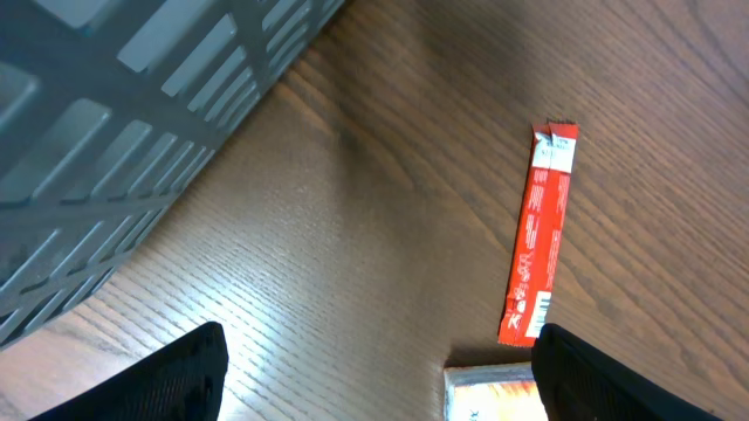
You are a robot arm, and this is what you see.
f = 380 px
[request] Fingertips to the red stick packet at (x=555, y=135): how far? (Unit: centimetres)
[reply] 22.6
